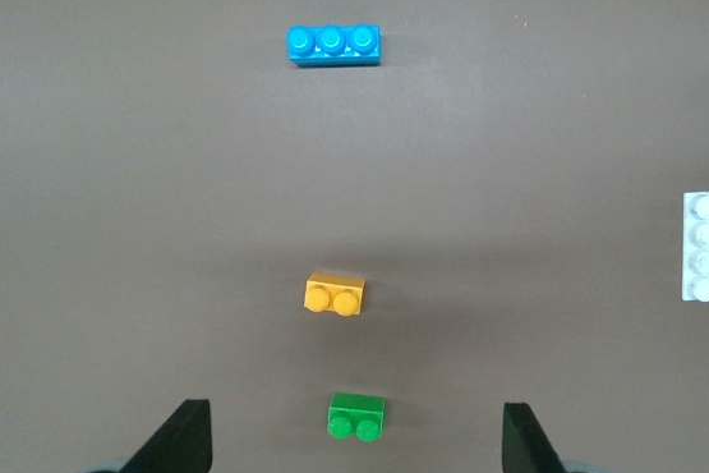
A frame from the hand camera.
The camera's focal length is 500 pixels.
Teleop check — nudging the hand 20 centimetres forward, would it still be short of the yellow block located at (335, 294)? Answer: yes
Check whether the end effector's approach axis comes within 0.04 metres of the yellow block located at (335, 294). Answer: no
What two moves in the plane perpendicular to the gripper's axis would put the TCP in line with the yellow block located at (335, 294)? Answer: left 5.2 centimetres / down 4.7 centimetres
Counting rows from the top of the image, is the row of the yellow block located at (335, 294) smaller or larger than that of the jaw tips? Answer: smaller
